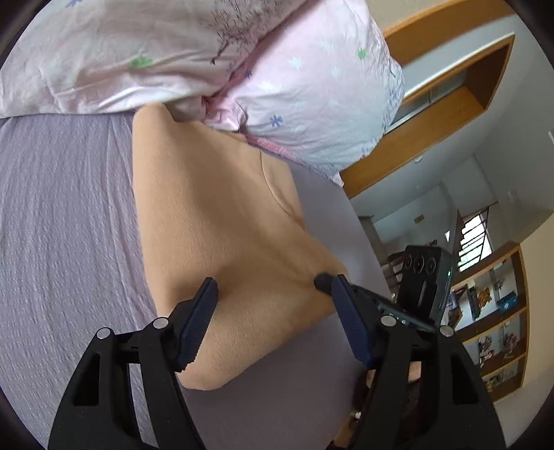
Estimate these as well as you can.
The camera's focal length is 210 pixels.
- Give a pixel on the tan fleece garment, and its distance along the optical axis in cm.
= [221, 221], 16 centimeters
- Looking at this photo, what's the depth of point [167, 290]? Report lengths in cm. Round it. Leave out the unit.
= 12
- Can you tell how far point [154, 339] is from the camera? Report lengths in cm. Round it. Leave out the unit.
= 6
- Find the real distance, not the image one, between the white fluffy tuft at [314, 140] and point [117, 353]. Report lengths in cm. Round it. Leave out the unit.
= not in this picture
